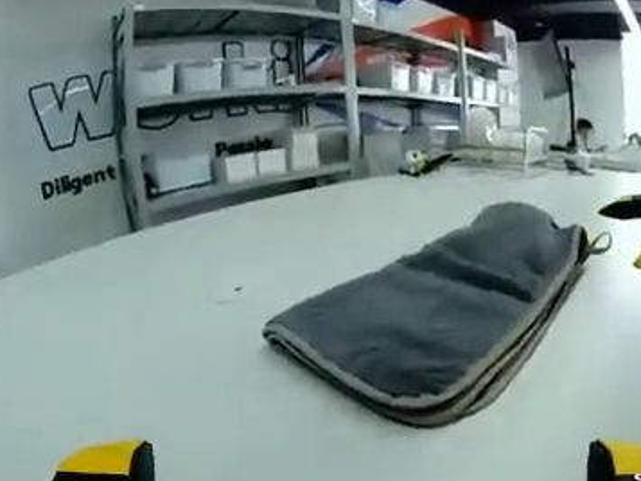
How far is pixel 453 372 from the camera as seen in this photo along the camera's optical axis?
212 mm

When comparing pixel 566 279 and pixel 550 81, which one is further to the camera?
pixel 550 81

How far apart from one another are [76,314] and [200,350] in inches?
9.55

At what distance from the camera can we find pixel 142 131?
2309mm

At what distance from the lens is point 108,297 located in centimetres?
46.7

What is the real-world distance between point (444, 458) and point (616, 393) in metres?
0.130

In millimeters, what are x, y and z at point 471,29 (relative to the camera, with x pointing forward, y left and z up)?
(4415, -1959, 3002)

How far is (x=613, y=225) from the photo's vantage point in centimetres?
55.8

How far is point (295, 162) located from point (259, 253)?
2.198m

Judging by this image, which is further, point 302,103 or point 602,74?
point 602,74

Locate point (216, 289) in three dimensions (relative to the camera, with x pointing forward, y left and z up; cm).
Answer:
(44.5, 12.6, -5.7)

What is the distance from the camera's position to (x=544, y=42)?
68.75 inches

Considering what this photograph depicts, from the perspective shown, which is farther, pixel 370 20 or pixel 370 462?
pixel 370 20

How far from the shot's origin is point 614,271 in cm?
36.0

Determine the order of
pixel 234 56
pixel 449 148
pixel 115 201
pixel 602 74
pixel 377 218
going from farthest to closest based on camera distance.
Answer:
pixel 602 74 → pixel 234 56 → pixel 115 201 → pixel 449 148 → pixel 377 218

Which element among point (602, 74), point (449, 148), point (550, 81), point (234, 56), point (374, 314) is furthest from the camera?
point (602, 74)

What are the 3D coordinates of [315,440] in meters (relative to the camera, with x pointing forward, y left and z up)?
(0.194, 0.005, -0.112)

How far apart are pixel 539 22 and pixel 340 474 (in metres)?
6.503

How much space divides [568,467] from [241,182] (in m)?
2.370

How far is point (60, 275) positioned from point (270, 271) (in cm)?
46.7

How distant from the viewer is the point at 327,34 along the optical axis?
292.4cm

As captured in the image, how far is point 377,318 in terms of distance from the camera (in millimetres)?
283

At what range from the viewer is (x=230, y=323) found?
13.91 inches
